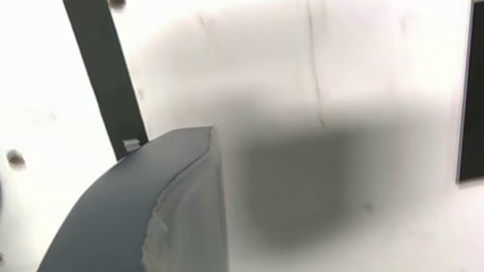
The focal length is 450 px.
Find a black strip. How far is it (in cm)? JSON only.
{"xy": [84, 0], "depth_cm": 20.3}
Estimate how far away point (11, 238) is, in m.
0.26
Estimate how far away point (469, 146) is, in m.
0.25
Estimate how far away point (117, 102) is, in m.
0.23
